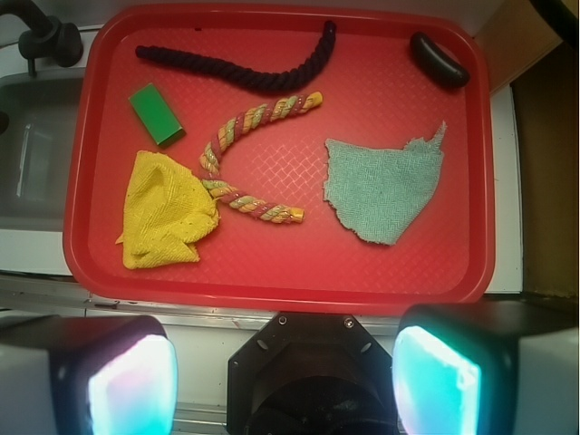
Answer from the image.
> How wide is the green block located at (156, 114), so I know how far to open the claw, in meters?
~0.031 meters.
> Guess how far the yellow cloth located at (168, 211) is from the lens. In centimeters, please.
~27.5 centimeters.
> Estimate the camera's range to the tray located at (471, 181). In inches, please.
~11.2 inches.
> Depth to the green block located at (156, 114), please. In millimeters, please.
~291 millimeters.
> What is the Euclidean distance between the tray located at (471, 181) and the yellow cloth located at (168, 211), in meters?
~0.293 meters.
